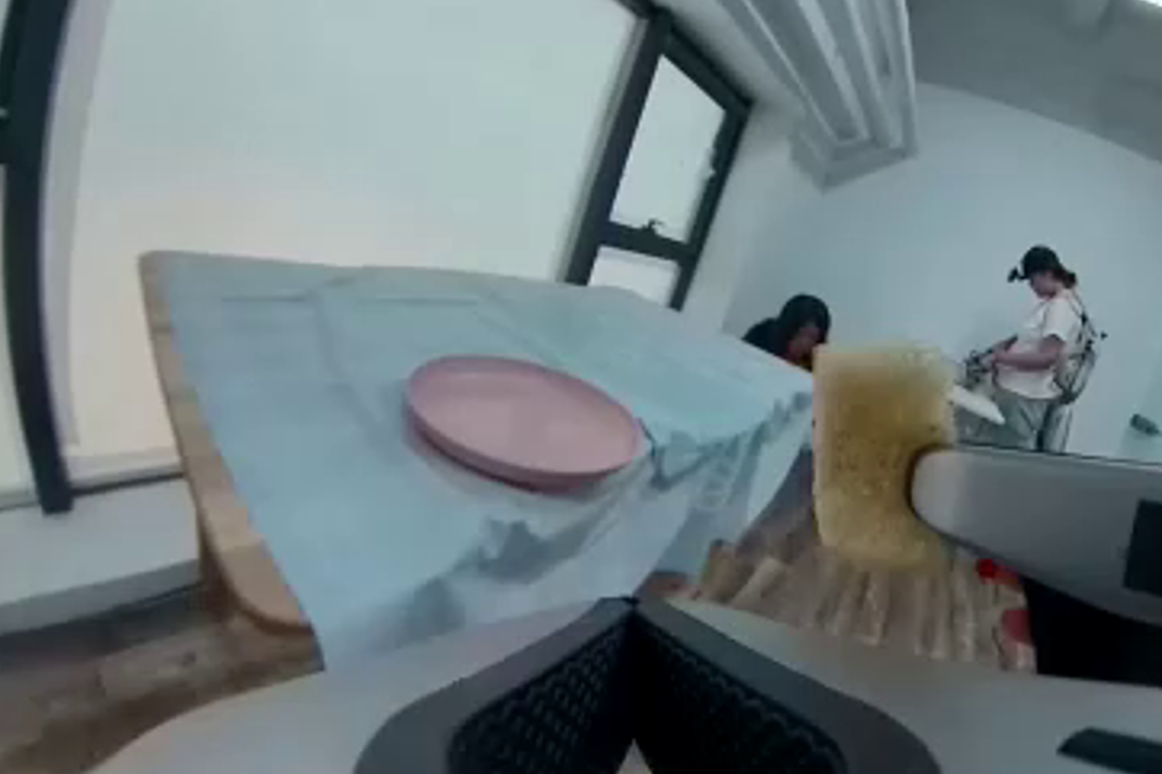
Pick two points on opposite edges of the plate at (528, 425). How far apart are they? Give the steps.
True size ≈ 24.3 cm
Edge pixels: (407, 384), (633, 460)
Apparent size = √((633 − 407)² + (460 − 384)²) = 238 px
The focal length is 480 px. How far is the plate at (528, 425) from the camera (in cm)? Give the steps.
Distance = focal length × true size ÷ apparent size = 480 × 24.3 ÷ 238 = 49.0 cm
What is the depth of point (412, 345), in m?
0.614
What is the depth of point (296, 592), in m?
0.229
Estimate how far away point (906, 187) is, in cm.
261.4
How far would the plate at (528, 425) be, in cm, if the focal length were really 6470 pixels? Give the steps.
Distance = focal length × true size ÷ apparent size = 6470 × 24.3 ÷ 238 = 660.6 cm
